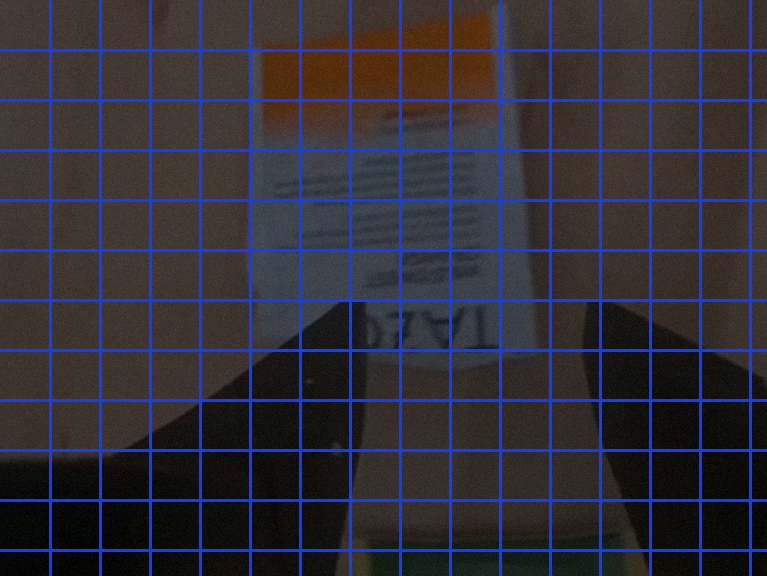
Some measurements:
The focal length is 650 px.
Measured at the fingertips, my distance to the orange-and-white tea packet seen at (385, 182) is 5.0 centimetres.
